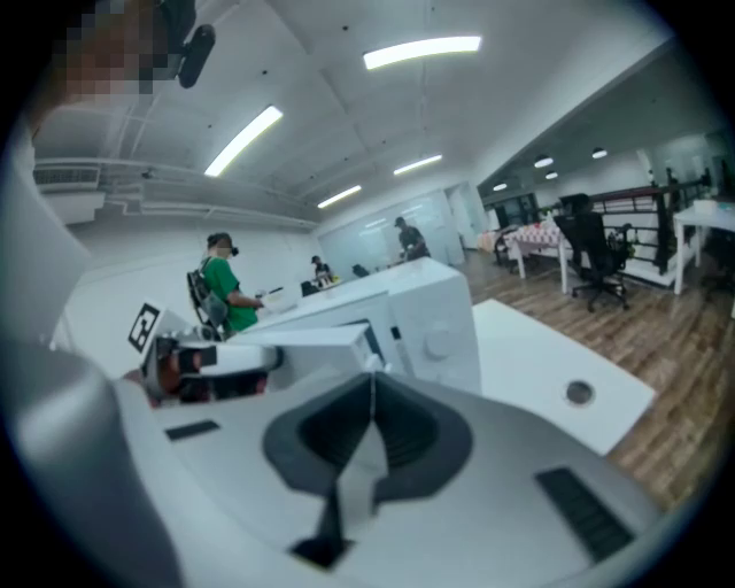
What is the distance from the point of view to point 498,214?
266.1cm

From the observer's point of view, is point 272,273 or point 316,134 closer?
point 316,134

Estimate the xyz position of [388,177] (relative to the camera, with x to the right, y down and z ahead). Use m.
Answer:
(0.476, -3.352, 4.679)

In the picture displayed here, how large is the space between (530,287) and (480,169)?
139.47 inches

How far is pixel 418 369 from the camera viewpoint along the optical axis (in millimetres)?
226

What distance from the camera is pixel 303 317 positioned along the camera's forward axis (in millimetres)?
271

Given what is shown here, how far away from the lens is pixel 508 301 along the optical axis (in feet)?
6.155

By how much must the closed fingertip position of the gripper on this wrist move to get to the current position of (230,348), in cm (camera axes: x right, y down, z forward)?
(-12.4, 0.2, 2.1)

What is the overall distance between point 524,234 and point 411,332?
2698 mm

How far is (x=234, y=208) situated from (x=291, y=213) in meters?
1.961

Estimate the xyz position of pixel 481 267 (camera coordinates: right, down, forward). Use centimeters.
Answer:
(254.9, -50.8, 365.4)

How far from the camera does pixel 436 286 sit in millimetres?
194

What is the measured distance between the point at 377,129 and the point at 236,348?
181.78 inches

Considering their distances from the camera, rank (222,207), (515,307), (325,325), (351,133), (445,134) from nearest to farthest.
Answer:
(325,325) < (515,307) < (222,207) < (351,133) < (445,134)

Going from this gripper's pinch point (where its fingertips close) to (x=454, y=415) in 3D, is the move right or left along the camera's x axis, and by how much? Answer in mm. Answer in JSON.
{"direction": "right", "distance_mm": 40}

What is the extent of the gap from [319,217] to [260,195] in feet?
7.035

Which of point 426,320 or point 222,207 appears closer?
point 426,320

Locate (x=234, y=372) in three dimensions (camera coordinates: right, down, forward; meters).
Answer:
(-0.125, 0.076, 0.123)

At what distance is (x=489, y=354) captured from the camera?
0.361 m

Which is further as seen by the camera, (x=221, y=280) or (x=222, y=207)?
(x=222, y=207)

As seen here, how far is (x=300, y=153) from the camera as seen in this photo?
2.997m

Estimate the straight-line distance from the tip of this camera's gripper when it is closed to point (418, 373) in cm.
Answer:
15.8

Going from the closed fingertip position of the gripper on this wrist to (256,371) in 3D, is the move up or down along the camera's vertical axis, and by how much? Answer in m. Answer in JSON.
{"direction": "down", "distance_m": 0.024}

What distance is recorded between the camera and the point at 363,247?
5.275 m

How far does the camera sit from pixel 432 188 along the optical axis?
14.917ft

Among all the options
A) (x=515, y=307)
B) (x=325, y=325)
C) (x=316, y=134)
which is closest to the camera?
(x=325, y=325)

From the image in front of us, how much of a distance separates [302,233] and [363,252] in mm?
2015
